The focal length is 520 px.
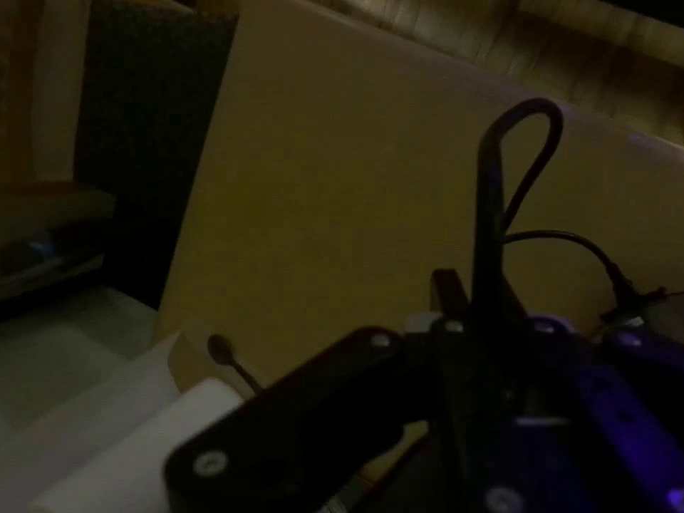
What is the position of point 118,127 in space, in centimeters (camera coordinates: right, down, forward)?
(-45.3, -26.2, 110.1)

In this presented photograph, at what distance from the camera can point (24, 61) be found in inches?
42.16

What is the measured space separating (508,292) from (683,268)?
1.588 feet

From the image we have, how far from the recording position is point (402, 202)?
2.016ft

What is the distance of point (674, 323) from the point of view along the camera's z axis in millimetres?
445

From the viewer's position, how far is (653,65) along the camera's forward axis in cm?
115.2

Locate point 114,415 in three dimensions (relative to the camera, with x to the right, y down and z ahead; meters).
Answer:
(-0.293, 0.206, 0.697)

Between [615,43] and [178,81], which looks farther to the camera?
[615,43]

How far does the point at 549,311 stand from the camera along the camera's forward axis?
0.57 meters

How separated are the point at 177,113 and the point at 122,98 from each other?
0.467 feet

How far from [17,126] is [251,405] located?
1.22 m

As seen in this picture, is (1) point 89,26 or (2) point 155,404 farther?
(1) point 89,26

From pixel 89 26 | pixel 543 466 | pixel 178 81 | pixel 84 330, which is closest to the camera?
pixel 543 466

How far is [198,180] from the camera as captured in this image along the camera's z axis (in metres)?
0.70

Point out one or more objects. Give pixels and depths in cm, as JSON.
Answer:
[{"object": "spoon", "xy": [223, 353], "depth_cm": 74.0}]

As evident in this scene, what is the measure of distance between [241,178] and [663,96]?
3.356ft

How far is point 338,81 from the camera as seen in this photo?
2.022 feet

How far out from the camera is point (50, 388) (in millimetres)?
1197
